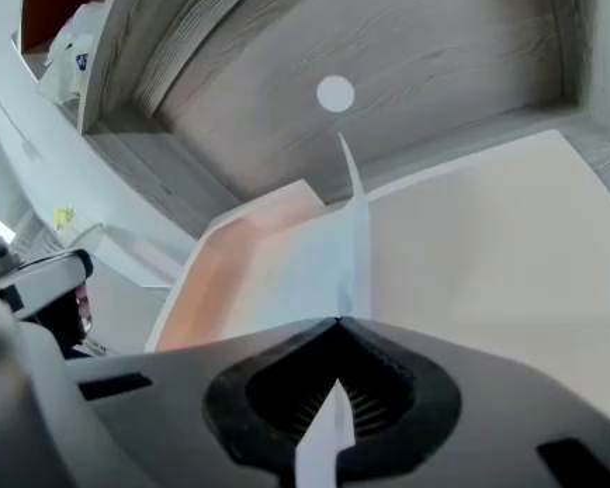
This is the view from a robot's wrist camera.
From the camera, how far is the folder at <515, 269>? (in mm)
Around 110 millimetres.
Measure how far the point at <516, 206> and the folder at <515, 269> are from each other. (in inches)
Around 2.3 inches.
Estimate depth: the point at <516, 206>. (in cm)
Around 12.1 centimetres.
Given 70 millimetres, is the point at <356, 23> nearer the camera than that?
Nope.
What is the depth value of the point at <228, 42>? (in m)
Around 0.201 metres.
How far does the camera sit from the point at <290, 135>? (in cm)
Around 30.2 centimetres.
